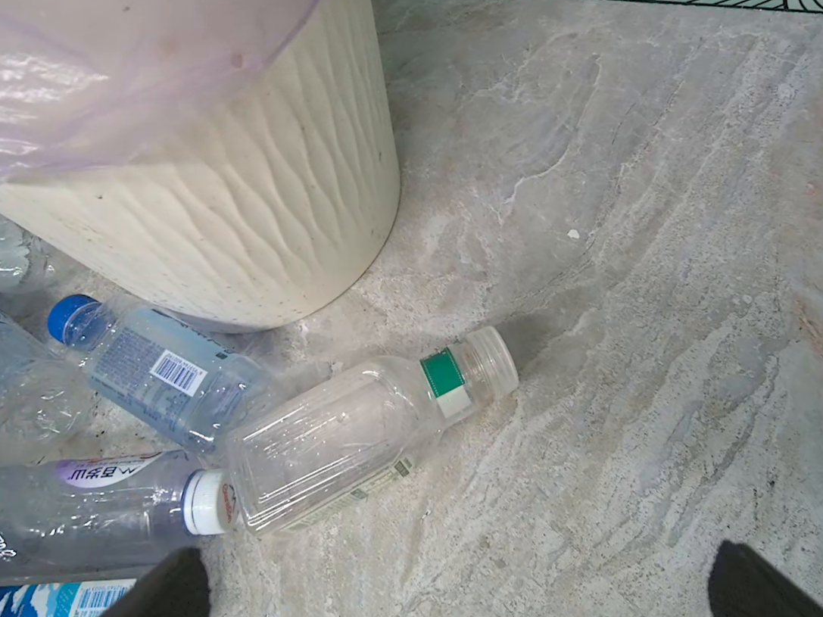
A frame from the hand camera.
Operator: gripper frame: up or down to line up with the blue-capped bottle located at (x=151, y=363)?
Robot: Move the gripper down.
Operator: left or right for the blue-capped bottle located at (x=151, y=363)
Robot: Left.
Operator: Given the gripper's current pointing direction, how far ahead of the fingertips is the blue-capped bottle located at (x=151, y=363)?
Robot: I'd say 18.7 cm.
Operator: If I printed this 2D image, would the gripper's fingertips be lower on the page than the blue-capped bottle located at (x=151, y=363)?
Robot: Yes.
